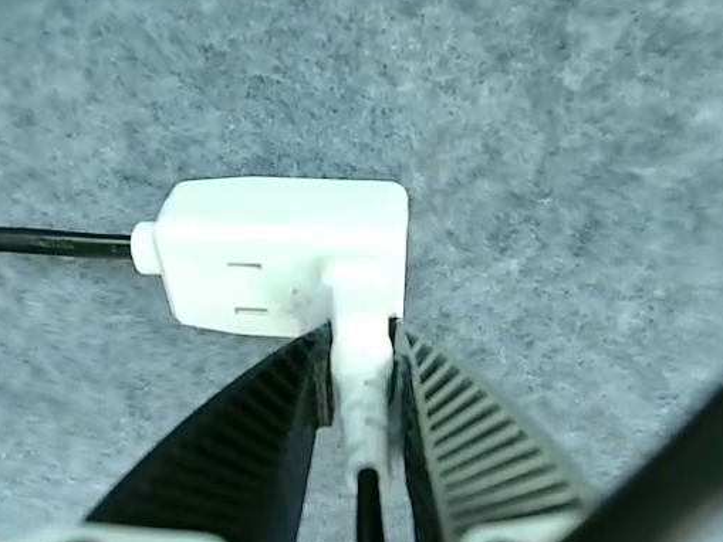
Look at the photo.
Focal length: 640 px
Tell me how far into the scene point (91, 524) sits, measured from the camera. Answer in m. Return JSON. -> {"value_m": 0.080}
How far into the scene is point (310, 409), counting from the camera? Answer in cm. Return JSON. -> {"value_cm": 11.6}
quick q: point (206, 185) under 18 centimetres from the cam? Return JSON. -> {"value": true}
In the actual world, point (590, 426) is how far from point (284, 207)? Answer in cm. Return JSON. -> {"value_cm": 10.0}
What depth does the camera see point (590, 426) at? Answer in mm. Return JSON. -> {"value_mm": 168}
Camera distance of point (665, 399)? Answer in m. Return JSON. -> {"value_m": 0.160}
